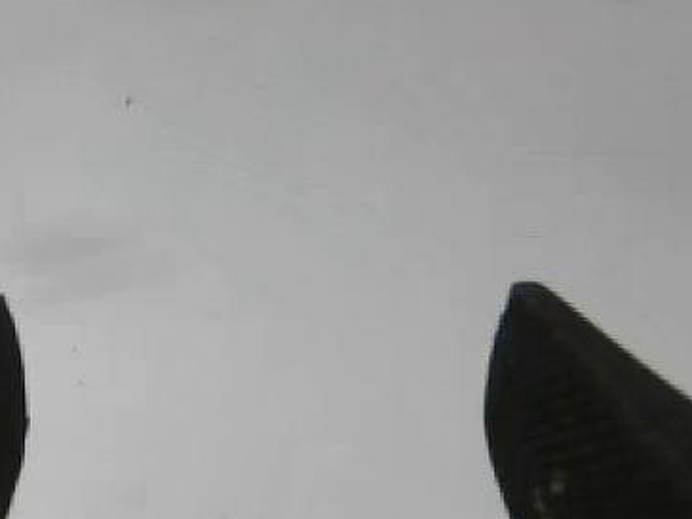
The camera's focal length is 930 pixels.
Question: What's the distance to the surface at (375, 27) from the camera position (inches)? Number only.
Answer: 14.9

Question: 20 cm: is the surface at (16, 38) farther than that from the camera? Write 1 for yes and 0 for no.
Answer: 1

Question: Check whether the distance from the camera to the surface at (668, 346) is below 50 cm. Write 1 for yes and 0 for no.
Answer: 1

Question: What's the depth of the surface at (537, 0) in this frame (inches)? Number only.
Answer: 15.5

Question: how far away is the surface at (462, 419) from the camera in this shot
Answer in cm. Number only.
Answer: 32.0

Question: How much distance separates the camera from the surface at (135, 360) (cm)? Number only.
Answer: 31.2

